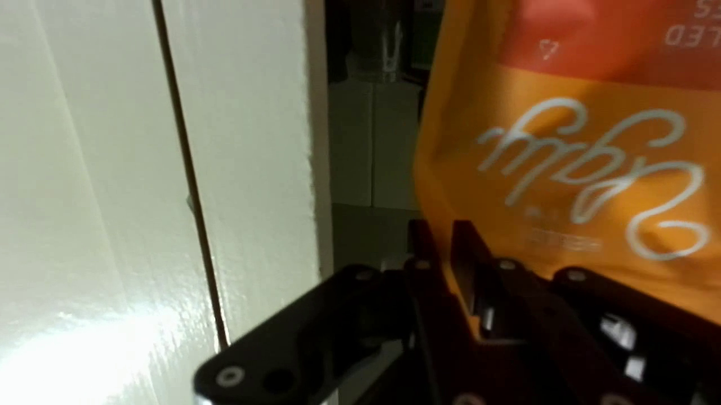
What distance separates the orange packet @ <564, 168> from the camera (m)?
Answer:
0.156 m
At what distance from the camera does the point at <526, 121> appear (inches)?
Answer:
6.0 in
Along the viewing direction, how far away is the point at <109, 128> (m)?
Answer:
0.147 m
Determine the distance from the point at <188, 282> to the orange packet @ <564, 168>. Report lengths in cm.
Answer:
15.6 cm
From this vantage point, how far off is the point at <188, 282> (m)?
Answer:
0.172 m
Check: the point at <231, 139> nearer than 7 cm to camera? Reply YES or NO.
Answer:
NO
